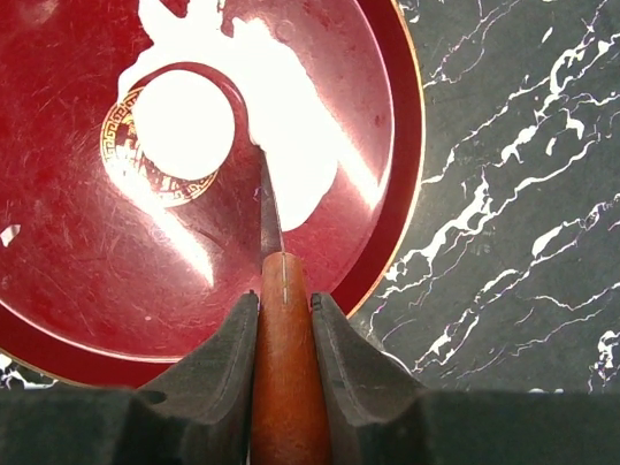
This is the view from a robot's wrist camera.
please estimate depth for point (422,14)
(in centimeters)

29.7

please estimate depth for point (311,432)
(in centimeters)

9.2

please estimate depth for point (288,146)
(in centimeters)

30.1

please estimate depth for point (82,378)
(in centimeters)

30.6

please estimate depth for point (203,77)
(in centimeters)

28.4

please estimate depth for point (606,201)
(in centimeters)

34.7

